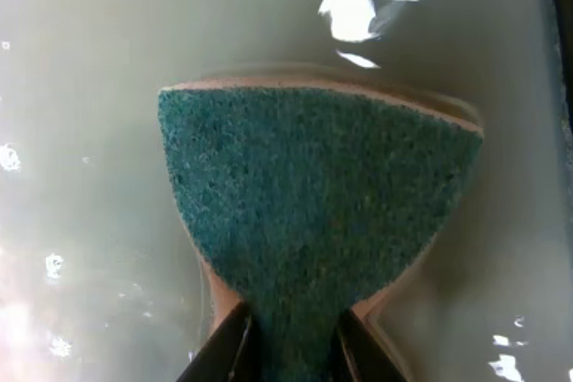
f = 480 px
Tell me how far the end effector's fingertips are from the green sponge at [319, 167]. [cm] 3.4 cm
